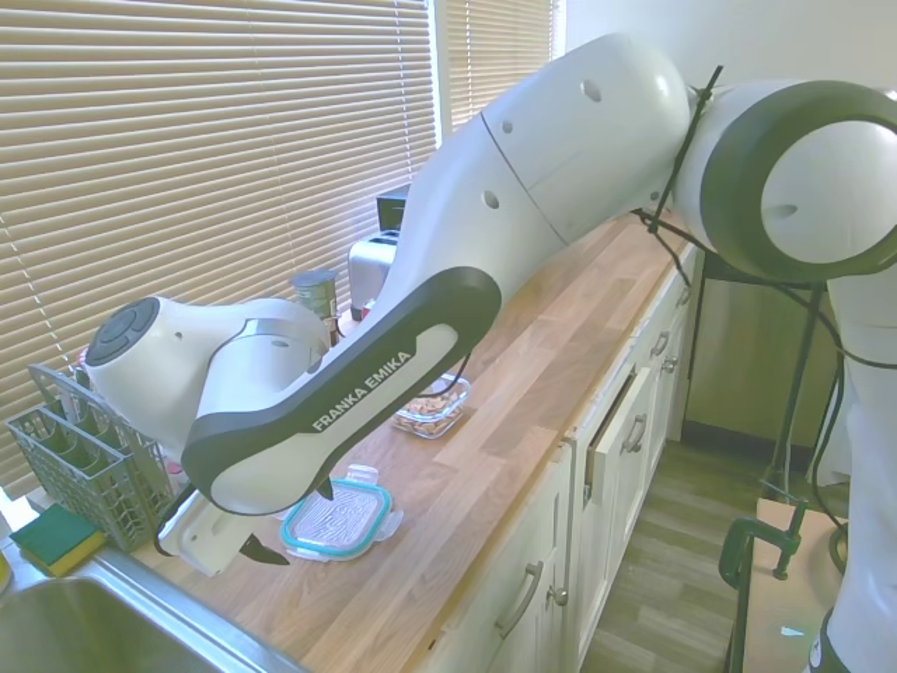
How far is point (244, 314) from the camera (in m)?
0.442
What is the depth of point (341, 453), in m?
0.384
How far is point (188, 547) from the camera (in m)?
0.504
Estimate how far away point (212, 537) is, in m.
0.526
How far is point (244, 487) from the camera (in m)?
0.369
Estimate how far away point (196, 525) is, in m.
0.506
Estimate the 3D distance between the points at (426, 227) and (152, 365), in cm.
23.5
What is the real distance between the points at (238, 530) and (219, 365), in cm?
22.3
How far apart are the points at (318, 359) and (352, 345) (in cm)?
11.1
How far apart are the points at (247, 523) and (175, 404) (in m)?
0.186
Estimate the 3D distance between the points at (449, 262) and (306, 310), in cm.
18.3
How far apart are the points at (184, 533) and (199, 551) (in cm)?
3.1
